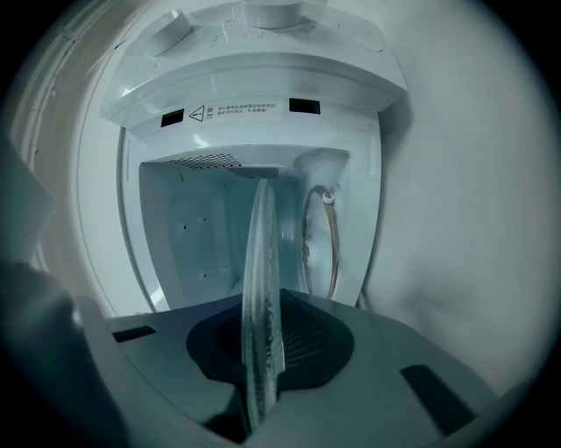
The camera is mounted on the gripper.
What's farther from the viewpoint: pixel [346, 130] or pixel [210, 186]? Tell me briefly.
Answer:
Pixel [210, 186] is further.
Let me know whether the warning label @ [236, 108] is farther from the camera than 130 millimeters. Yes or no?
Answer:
No
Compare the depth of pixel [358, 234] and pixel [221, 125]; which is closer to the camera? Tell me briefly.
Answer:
Pixel [221, 125].
